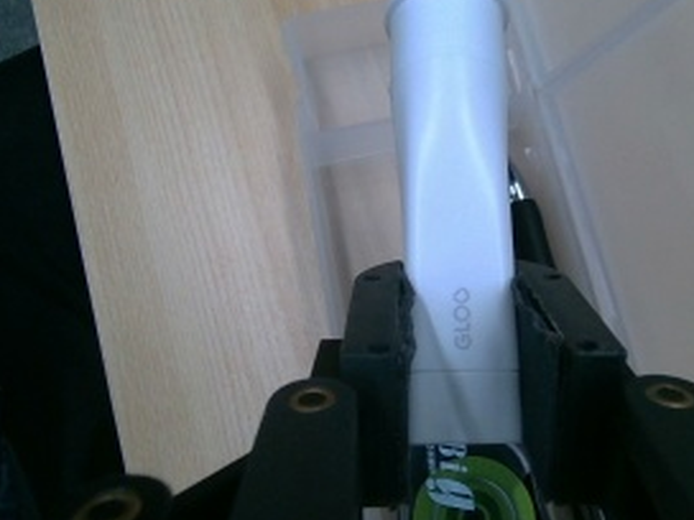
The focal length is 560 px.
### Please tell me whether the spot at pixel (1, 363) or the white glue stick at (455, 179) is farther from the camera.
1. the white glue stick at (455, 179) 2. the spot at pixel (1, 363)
2

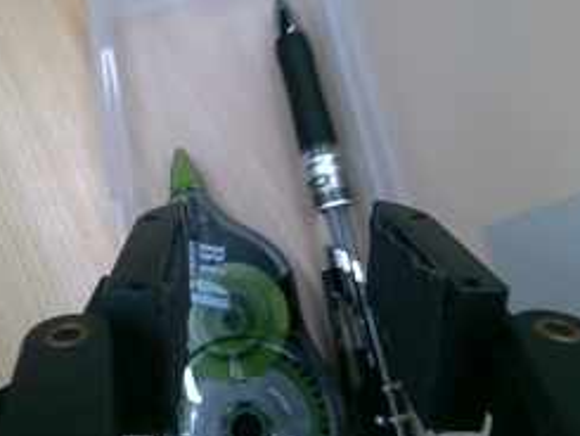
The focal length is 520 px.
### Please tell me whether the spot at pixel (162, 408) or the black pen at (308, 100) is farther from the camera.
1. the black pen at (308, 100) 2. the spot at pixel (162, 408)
1

